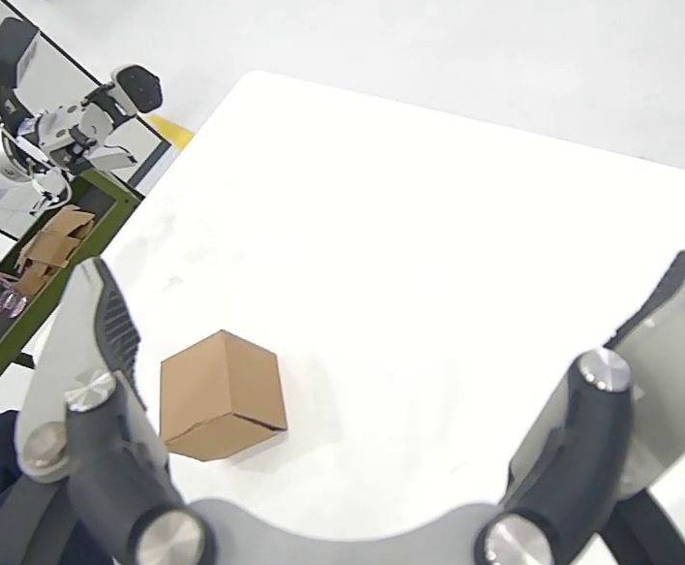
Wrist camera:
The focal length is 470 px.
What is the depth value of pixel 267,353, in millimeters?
483mm
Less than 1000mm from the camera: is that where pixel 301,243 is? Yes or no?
Yes
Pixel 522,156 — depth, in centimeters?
43.2cm
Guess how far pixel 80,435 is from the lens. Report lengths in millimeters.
78mm
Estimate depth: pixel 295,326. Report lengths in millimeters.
500mm
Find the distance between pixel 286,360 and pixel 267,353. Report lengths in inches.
0.8in
